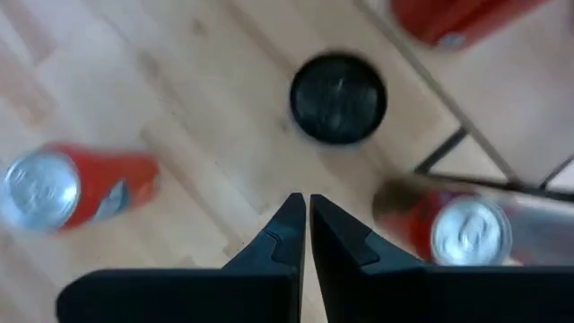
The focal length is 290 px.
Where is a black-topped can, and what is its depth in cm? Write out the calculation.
Position in the image: (338, 99)
Opposite edges: (290, 98), (387, 98)
Apparent size = 387 - 290 = 97 px
Actual size ≈ 5.4 cm
Depth = focal length × actual size / apparent size = 290 × 5.4 / 97 = 16.1 cm
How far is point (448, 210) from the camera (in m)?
0.19
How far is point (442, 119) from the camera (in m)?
0.31
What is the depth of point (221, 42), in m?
0.31
